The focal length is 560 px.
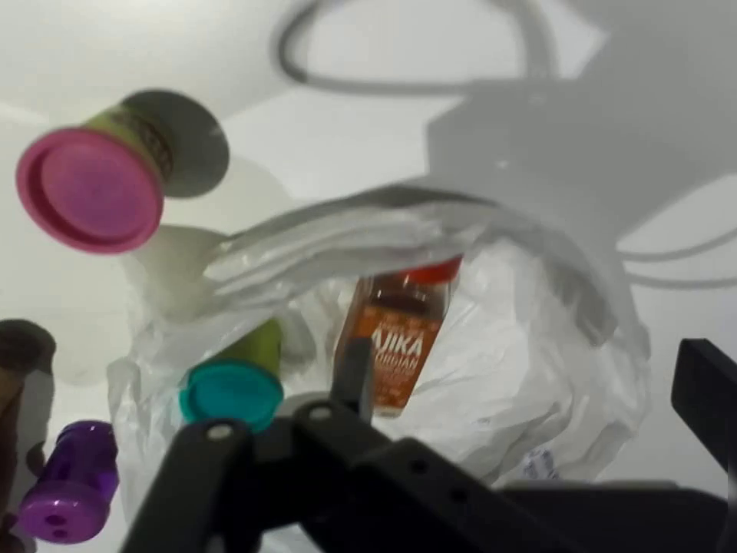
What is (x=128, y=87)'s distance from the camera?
259 millimetres

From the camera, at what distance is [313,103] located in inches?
10.35

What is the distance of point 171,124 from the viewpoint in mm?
269

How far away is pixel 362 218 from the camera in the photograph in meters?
0.28

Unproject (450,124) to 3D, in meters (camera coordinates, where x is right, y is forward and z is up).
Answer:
(0.040, 0.269, 0.073)

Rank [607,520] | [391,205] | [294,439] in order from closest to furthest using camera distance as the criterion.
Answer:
[607,520]
[294,439]
[391,205]

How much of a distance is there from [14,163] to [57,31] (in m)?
0.07

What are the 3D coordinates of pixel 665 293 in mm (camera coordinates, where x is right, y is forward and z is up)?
(181, 329, -10)

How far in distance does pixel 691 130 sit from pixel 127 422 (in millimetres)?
319

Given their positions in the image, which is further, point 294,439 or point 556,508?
point 294,439

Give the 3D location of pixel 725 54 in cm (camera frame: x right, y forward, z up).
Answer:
(16.6, 24.9, 10.3)

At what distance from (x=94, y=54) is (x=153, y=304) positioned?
0.13 meters

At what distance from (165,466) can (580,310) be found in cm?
25.3

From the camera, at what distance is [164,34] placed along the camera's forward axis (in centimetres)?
24.6

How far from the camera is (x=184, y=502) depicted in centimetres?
9.2

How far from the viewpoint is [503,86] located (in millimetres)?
258

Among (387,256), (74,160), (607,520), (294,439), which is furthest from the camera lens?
(387,256)

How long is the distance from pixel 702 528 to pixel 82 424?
0.37 metres

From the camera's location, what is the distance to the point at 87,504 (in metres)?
0.34

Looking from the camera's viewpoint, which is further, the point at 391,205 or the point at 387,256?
the point at 391,205

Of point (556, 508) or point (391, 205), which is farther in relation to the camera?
point (391, 205)

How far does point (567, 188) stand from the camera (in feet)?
0.94

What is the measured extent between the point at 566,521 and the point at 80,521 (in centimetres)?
33.4
